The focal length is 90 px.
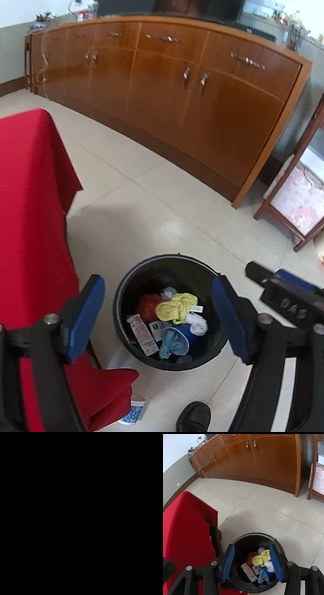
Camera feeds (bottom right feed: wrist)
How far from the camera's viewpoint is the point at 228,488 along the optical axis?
3.790 ft

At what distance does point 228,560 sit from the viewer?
8.7 cm

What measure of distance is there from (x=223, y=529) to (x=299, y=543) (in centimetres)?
59.3

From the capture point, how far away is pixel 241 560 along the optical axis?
41.2 cm

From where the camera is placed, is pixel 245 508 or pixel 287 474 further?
pixel 245 508

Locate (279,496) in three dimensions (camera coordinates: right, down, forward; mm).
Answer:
(330, -172, 771)

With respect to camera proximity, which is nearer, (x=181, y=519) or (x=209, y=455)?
(x=181, y=519)

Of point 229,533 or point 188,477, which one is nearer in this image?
point 229,533

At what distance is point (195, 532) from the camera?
34.5 centimetres

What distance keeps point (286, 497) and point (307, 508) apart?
0.724 ft

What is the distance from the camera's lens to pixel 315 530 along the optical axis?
0.464m

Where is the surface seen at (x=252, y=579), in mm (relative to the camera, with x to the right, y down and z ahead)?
(40, 317, 345)

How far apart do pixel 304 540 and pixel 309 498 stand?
0.408m

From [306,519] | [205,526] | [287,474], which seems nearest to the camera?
[205,526]

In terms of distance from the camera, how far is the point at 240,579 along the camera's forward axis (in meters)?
0.310

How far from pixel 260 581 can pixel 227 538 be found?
41.6 cm

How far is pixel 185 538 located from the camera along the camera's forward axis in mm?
263

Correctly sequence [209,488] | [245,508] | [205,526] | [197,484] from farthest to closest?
[197,484] > [209,488] > [245,508] > [205,526]

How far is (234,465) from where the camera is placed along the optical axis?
968mm

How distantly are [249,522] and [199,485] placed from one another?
172.4 cm

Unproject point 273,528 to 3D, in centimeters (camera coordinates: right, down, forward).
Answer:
(21.3, 9.6, 59.7)

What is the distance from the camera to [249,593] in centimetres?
36.5

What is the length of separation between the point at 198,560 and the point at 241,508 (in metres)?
0.626
